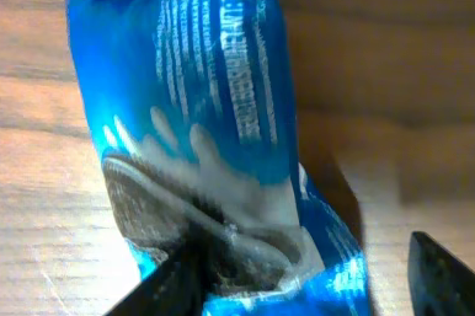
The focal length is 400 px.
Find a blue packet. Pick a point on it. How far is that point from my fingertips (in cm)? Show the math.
Where the fingertips would meet: pixel (294, 274), depth ≈ 9.5 cm
Blue packet: pixel (177, 26), depth ≈ 7.4 cm
Forward = object depth - fingertip depth = 7.4 - 9.5 = -2.1 cm
Right of the fingertips ≈ -2.2 cm
Down from the fingertips ≈ -5.4 cm
Straight-line distance = √(forward² + right² + down²) = √((-2.1)² + (-2.2)² + (-5.4)²) = 6.2 cm
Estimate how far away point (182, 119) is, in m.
0.077
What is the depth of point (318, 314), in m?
0.099
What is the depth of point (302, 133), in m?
0.106
